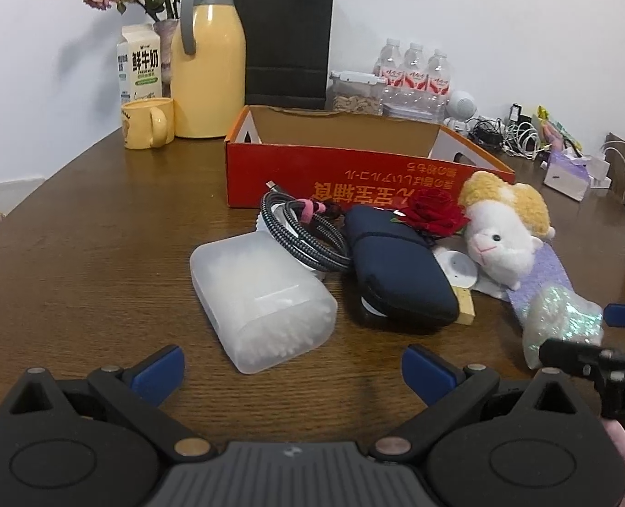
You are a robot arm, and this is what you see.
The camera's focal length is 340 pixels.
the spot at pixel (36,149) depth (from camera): 0.745 meters.
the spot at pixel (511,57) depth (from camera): 0.727 meters.
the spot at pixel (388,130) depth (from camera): 0.534 meters.
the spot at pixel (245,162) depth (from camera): 0.321 meters.
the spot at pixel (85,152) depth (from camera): 0.505 meters.
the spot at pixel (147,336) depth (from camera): 0.198 meters.
